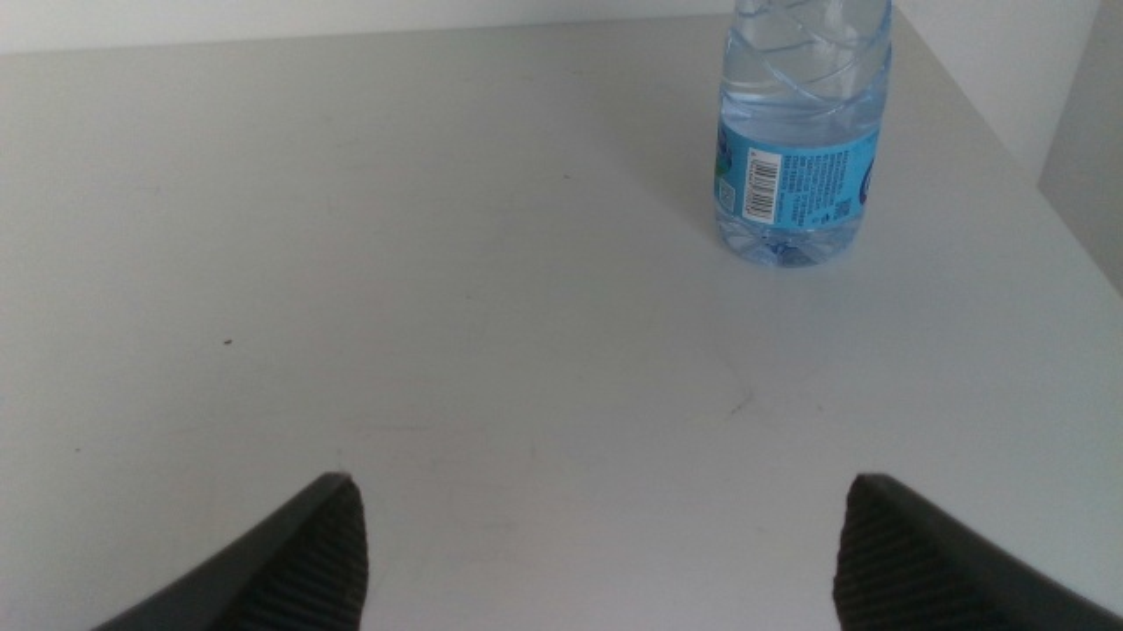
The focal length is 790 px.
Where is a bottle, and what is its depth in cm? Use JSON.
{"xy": [809, 51], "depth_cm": 29.5}
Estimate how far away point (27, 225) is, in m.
0.42
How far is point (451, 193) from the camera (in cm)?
41.7
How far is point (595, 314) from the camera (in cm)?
33.6
